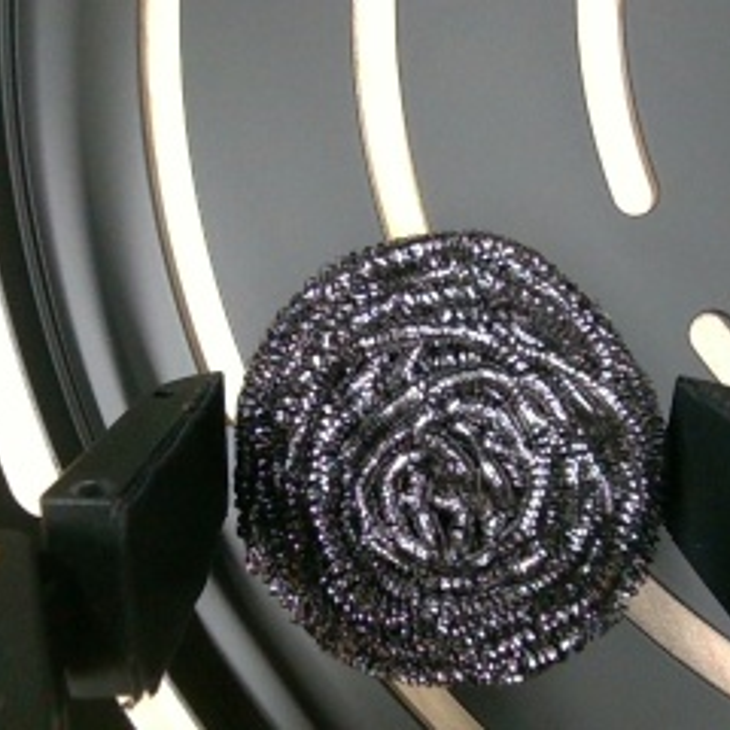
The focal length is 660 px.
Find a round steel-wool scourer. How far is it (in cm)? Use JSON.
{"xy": [448, 424], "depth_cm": 7.2}
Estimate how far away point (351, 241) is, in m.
0.122
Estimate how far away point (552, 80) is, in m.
0.120
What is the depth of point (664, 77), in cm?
11.8
